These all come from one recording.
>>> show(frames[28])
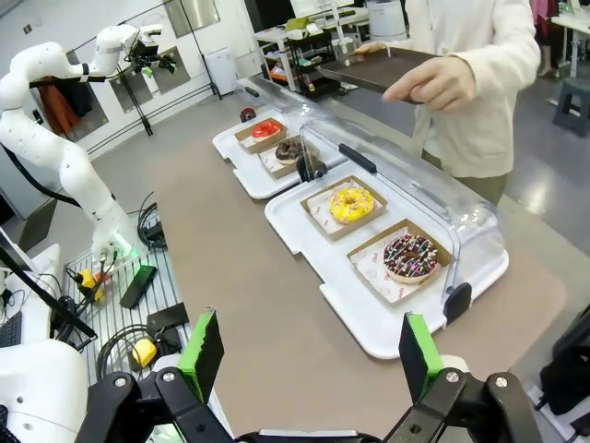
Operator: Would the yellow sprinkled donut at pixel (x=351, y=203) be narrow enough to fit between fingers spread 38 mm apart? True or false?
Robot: false
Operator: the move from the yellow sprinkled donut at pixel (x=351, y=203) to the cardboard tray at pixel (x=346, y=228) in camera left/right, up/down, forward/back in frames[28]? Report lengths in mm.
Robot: left 17 mm / down 54 mm / back 47 mm
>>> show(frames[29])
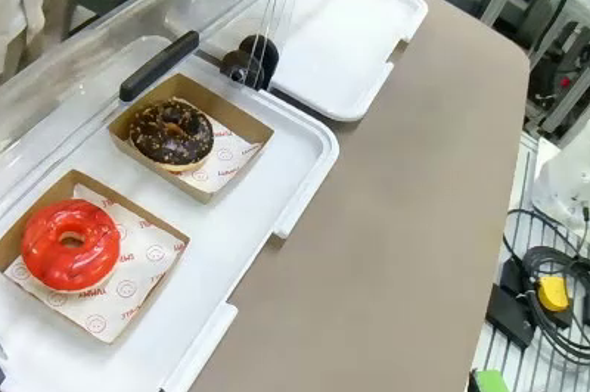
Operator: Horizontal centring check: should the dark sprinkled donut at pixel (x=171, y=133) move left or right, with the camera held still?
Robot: right
